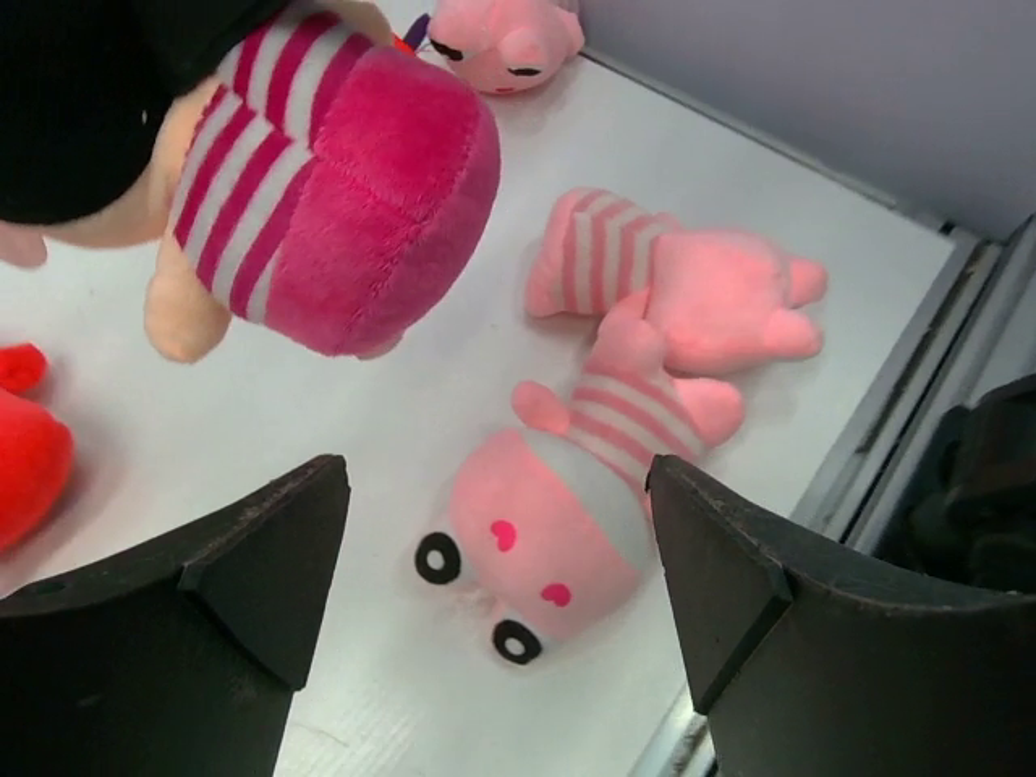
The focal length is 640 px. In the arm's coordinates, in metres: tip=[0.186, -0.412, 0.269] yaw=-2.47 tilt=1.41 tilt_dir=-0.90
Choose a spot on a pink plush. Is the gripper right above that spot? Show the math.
Pink plush: pixel (721, 292)
Going straight down, the gripper lands at: (514, 630)
Error right in the image ≈ 0.127 m
Error up in the image ≈ 0.186 m
Image right, in the arm's axes = (cos(yaw), sin(yaw)) = (cos(-2.47), sin(-2.47)) = (-0.783, -0.622)
Image up, in the arm's axes = (-sin(yaw), cos(yaw)) = (0.622, -0.783)
Move = error right · image right + error up · image up = 0.127 · (-0.783, -0.622) + 0.186 · (0.622, -0.783) = (0.016, -0.225) m
Goal = tip + move = (0.186, -0.412) + (0.016, -0.225) = (0.202, -0.637) m
Distance to move = √(0.016² + (-0.225)²) = 0.226 m
Lined up (within 0.02 m)? 0.226 ≥ 0.02, so no
